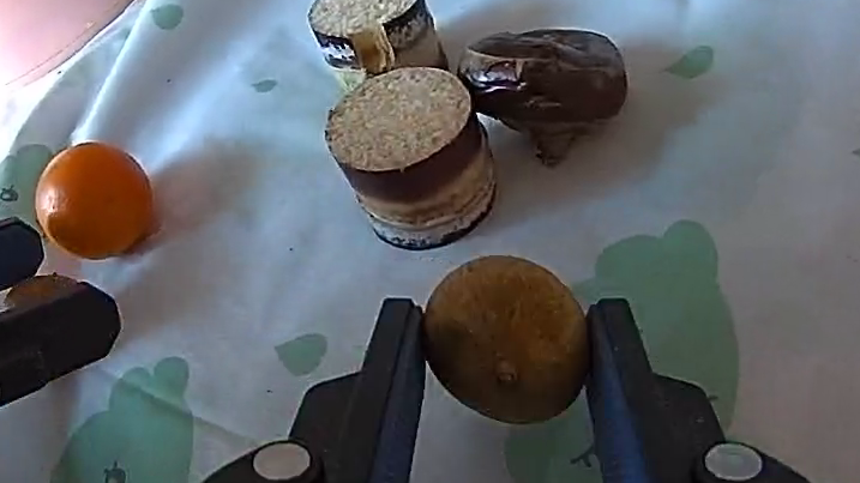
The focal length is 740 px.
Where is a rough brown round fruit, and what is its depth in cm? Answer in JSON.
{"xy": [503, 352], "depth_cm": 10.9}
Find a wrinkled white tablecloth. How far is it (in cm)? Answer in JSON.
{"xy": [731, 50], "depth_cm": 18.8}
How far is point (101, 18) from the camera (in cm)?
30.7
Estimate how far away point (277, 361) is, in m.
0.158
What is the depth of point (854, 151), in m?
0.157
